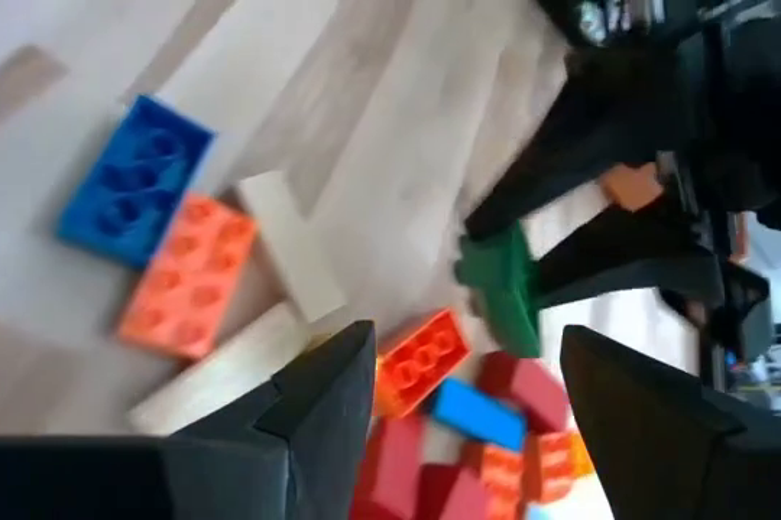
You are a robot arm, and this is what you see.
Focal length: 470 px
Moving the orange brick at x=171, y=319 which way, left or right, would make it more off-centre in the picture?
left
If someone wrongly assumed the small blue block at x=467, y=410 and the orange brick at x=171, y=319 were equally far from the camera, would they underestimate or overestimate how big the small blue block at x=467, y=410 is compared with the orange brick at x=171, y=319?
underestimate
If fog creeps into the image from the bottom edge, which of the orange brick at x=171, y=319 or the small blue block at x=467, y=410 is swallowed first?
the small blue block
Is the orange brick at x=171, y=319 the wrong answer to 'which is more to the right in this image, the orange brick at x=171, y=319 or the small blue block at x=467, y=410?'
yes
